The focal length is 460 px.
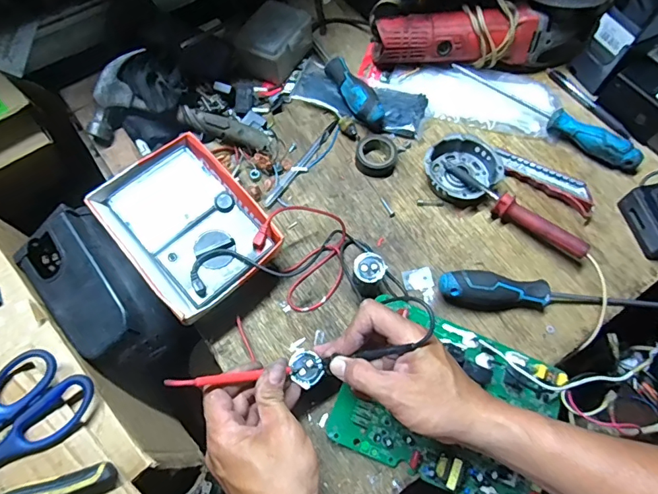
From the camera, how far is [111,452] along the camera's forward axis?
38.2 centimetres

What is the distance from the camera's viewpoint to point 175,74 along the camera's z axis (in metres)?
0.53

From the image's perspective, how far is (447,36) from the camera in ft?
1.95

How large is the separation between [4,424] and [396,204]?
0.44 m

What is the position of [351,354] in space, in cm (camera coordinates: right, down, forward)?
(1.9, 9.2, 39.6)

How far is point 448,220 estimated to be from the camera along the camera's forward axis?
0.55m

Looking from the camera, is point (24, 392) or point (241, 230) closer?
point (24, 392)

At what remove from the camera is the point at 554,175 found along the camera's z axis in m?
0.56

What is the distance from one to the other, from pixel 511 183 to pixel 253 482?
44.2 cm

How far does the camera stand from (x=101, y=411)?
394mm

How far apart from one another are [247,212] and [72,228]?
0.566 ft

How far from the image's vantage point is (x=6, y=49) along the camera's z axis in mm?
509

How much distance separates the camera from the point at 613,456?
332 millimetres

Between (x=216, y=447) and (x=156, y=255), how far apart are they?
0.636ft

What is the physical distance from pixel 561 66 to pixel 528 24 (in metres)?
0.11

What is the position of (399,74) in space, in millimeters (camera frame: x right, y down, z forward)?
(95, -232, 630)

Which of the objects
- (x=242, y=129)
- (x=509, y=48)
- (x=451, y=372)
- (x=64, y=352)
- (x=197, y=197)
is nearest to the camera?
(x=451, y=372)

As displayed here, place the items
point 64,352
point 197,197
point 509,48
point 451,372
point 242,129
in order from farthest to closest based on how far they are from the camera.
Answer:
point 509,48 > point 242,129 > point 197,197 > point 64,352 > point 451,372

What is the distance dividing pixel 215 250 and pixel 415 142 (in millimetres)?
295

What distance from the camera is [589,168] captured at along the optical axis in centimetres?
58.7

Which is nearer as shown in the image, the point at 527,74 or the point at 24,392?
the point at 24,392

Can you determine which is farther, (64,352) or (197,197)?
(197,197)

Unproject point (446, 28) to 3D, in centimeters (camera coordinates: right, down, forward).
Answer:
(14.8, -27.7, 59.4)
